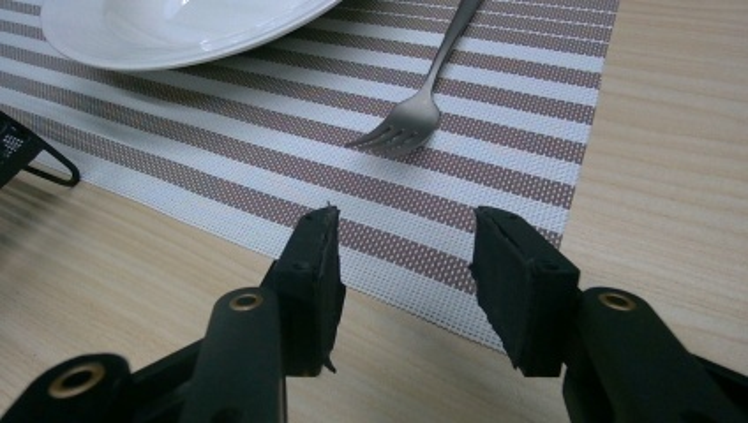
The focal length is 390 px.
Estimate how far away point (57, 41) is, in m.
0.196
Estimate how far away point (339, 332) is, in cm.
13.4
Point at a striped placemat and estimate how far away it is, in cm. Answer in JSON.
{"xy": [265, 141], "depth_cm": 18.7}
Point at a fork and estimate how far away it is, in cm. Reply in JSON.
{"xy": [424, 97], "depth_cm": 18.3}
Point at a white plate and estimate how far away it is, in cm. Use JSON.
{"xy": [168, 36], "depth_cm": 23.3}
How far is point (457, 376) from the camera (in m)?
0.122
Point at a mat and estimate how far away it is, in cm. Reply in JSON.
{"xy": [494, 124], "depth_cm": 17.2}
